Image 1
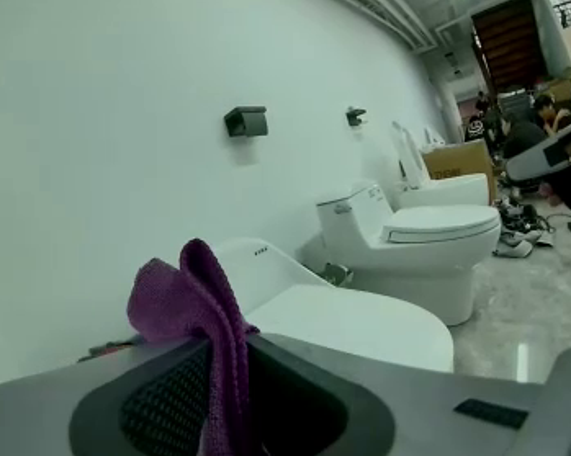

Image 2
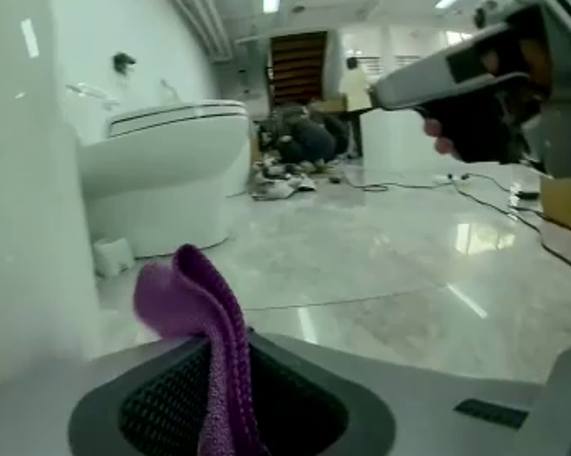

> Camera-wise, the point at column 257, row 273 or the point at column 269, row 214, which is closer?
the point at column 257, row 273
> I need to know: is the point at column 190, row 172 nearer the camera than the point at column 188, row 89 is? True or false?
true
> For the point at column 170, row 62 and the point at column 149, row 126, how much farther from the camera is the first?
1.72 meters
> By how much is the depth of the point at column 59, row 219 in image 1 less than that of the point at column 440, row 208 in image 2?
0.42 meters
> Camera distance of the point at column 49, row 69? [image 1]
0.52 meters
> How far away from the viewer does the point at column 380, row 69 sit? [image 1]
2.61 meters
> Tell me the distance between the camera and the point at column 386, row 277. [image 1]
1.12 meters
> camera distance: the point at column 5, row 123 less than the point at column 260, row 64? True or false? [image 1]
true
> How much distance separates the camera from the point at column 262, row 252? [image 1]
0.74 meters
